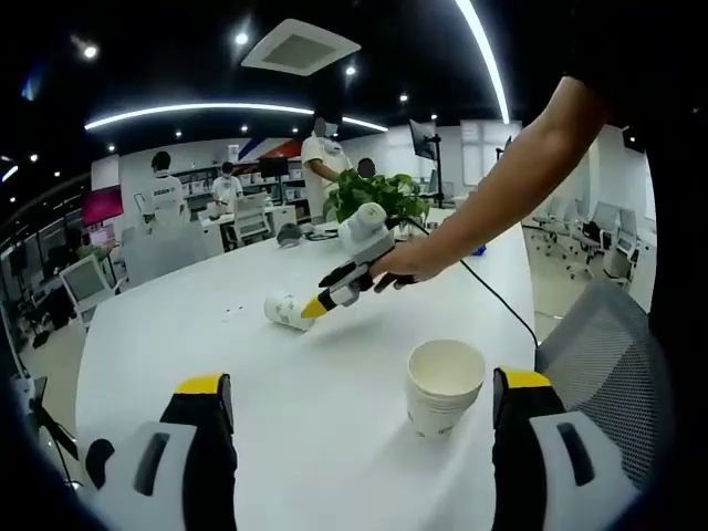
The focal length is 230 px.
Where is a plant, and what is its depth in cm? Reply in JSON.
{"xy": [396, 193], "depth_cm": 79.8}
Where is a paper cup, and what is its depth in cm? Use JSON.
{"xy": [281, 306], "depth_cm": 41.4}
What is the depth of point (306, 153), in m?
1.615
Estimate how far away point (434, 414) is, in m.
0.166
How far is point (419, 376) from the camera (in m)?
0.194
